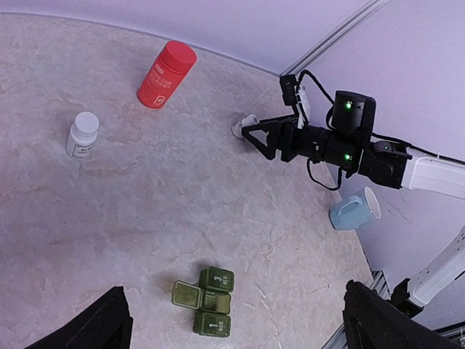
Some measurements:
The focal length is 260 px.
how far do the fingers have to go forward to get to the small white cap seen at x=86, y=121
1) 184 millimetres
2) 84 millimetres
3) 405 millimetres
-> 1
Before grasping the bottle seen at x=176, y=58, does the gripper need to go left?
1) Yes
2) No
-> 1
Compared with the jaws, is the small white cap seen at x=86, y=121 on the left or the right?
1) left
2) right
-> 1
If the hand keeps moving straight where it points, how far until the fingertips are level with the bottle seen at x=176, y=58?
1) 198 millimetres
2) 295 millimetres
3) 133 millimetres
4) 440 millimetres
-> 2
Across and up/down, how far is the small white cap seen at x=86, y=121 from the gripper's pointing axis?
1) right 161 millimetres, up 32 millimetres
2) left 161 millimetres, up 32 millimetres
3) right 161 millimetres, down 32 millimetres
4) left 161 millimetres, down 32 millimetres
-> 2
